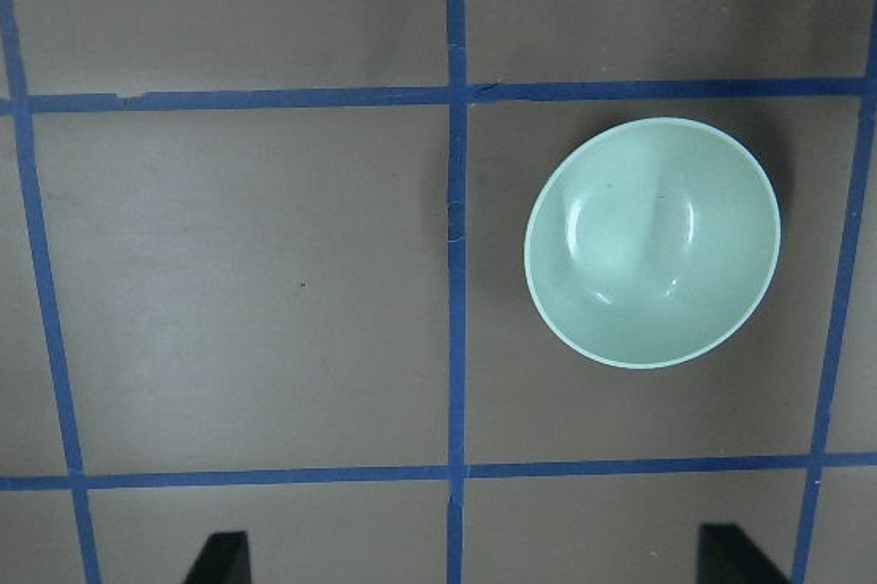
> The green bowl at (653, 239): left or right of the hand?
It's right for the green bowl at (653, 239).
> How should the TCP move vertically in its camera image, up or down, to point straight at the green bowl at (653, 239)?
Looks like up.
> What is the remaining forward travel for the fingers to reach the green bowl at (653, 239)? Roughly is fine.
0.29 metres more.
